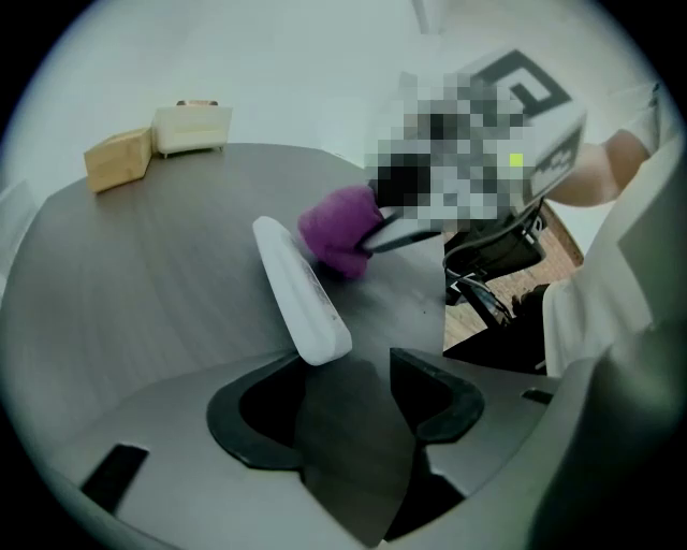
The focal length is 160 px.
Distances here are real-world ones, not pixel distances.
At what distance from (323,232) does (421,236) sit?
78 mm

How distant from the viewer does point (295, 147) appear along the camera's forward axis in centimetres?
65.5

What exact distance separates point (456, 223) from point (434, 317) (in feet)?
0.446

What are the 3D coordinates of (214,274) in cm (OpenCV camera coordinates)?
(-11.5, 0.2, 11.9)

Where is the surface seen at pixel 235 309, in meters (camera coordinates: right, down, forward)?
(-0.085, 0.029, 0.108)

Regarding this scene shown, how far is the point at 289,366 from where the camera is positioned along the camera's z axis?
0.068 metres

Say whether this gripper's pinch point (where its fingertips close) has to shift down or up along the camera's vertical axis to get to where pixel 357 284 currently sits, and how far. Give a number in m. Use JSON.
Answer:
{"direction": "up", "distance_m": 0.041}

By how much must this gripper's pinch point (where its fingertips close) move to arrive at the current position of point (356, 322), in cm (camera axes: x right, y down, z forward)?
(0.2, -0.8, 3.2)

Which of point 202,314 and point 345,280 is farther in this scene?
point 345,280

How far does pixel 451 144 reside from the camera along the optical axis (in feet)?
0.265

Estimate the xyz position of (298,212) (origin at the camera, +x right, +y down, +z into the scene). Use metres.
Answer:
(-0.073, -0.093, 0.236)

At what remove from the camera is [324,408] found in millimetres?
86

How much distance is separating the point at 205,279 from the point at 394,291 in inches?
7.72

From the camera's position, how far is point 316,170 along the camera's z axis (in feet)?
1.481

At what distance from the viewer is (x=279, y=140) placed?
599mm

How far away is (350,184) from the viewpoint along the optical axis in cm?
46.2

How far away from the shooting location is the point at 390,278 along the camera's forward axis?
0.676ft

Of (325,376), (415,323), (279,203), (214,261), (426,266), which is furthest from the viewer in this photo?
(426,266)

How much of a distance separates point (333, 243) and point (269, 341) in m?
0.091

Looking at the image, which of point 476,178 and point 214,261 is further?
point 214,261

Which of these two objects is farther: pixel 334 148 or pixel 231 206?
pixel 334 148

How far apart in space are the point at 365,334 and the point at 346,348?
0.152 feet

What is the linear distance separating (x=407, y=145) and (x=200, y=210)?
0.816ft

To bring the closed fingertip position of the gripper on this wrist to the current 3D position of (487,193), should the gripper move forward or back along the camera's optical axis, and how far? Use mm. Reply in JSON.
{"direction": "back", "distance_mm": 31}

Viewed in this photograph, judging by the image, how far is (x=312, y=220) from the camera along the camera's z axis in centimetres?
12.9

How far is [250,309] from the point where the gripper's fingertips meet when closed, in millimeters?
86

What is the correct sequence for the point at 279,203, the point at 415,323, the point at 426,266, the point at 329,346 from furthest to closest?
1. the point at 426,266
2. the point at 279,203
3. the point at 415,323
4. the point at 329,346
